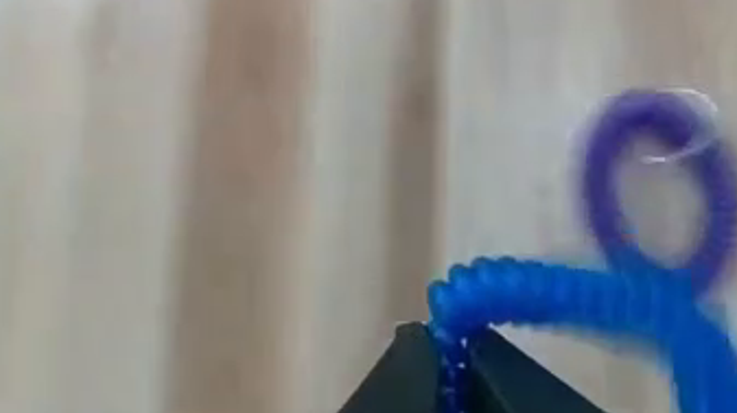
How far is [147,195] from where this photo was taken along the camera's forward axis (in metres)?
0.241

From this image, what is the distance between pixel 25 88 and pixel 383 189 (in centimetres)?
14.3

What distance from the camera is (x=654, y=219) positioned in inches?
7.77

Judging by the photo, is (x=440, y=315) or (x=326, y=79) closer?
(x=440, y=315)

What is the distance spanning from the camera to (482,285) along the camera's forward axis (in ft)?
0.322

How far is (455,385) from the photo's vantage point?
9.2 centimetres

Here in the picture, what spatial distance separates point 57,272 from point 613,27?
0.197 m

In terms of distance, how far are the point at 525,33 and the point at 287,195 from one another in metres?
0.090

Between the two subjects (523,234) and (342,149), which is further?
(342,149)

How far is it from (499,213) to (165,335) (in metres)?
0.113

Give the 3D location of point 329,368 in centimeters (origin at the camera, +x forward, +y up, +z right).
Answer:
(21.1, -4.9, -1.2)

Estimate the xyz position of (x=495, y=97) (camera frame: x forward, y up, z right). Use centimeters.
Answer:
(21.9, 3.3, 3.9)

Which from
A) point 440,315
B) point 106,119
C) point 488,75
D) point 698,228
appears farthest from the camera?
point 106,119

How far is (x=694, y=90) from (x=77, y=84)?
0.677 feet

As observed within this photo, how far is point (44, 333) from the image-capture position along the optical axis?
0.238 meters

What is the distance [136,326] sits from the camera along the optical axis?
230 millimetres

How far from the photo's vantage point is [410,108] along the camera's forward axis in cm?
22.5

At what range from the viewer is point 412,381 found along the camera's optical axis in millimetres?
84

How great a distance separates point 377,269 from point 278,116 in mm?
62

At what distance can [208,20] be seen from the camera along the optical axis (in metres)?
0.252

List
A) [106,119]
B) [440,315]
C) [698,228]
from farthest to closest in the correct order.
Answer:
[106,119], [698,228], [440,315]

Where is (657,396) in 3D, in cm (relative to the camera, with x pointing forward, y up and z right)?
(18.7, -5.1, 7.8)

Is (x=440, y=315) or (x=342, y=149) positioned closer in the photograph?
(x=440, y=315)
